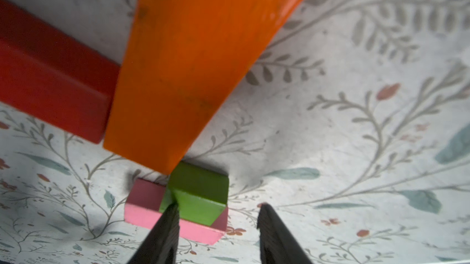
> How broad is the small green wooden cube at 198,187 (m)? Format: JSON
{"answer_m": 0.030}
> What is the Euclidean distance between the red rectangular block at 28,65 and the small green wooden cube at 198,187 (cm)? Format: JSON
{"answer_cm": 7.5}
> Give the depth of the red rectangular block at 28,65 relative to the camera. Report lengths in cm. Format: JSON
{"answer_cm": 5.4}
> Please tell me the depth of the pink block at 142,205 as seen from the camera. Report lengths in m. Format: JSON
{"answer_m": 0.106}
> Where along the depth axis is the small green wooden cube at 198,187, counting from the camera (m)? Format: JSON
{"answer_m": 0.091}
